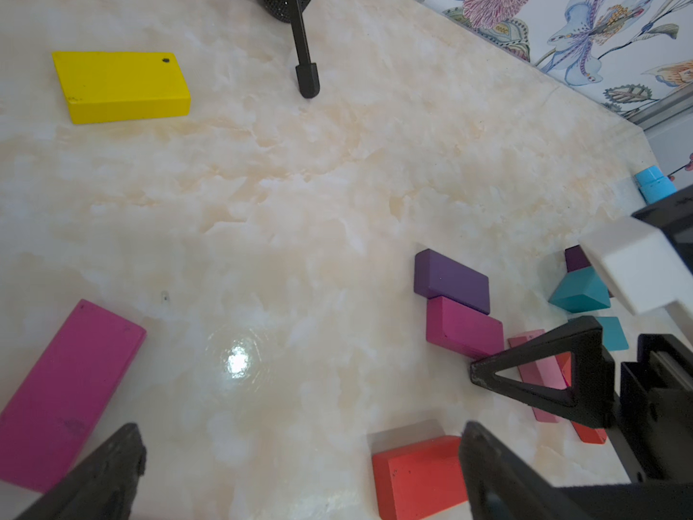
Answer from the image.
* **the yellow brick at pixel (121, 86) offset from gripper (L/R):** left: 3.7 inches
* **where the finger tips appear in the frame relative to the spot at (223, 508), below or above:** above
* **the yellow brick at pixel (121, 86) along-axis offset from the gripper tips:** 4.9 inches
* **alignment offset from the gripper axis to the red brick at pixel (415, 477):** right: 2.3 inches; down: 3.4 inches
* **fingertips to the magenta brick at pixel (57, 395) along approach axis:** 1.0 inches
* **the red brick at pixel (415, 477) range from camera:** 6.8 inches
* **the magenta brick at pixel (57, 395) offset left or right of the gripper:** left: 3.7 inches
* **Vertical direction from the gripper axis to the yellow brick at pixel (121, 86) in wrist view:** up
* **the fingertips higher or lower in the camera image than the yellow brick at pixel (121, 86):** lower
